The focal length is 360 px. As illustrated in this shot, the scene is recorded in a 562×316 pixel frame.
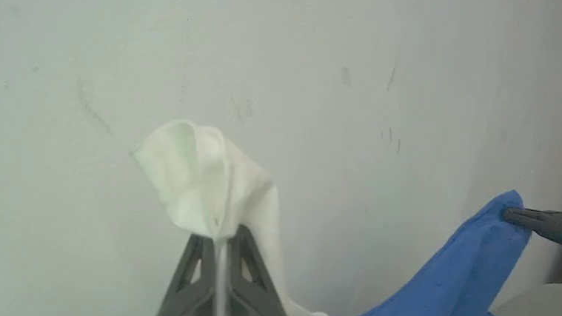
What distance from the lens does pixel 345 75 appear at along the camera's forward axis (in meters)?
0.30

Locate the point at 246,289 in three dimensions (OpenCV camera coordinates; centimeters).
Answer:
(-0.7, 2.8, 7.6)

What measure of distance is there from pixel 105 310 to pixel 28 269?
58mm

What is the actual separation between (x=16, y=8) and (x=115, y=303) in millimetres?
181

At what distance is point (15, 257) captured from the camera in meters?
0.18

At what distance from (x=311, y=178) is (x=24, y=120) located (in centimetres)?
21.0

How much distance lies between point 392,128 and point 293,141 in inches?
4.65

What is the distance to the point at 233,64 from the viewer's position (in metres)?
0.24

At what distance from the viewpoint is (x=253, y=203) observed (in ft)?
0.32

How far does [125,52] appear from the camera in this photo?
198mm

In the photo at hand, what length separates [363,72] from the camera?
31.8cm

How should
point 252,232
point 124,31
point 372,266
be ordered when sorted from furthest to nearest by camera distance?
point 372,266 > point 124,31 > point 252,232

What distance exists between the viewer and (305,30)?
0.27 m

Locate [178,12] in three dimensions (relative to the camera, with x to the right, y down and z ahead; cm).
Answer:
(-6.0, -8.5, 21.2)

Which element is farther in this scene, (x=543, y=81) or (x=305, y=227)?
(x=543, y=81)

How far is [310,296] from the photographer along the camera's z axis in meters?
0.34

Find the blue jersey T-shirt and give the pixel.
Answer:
(427, 310)

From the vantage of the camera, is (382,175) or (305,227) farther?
(382,175)

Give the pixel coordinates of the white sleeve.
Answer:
(205, 170)
